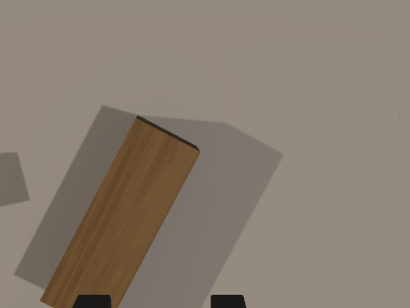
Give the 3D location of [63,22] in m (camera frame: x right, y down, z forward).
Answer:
(-0.060, -0.055, 0.229)

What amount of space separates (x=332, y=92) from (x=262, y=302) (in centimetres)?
10.0

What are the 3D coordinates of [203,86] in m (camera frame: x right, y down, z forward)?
(-0.001, -0.029, 0.237)

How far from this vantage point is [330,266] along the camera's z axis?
9.93 inches

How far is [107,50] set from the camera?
0.23 m

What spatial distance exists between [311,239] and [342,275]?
2.3 cm

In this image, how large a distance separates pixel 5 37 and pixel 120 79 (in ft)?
0.17

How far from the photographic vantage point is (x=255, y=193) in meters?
0.24

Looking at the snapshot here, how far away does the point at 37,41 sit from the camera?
229mm

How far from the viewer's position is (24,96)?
231 mm

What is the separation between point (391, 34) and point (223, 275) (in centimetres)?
13.0

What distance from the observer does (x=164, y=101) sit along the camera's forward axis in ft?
0.78

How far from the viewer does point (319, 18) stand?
0.24 metres

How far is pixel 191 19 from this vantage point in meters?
0.23

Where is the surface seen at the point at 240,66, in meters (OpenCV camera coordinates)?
(0.015, -0.038, 0.237)

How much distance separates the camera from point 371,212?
0.25 meters
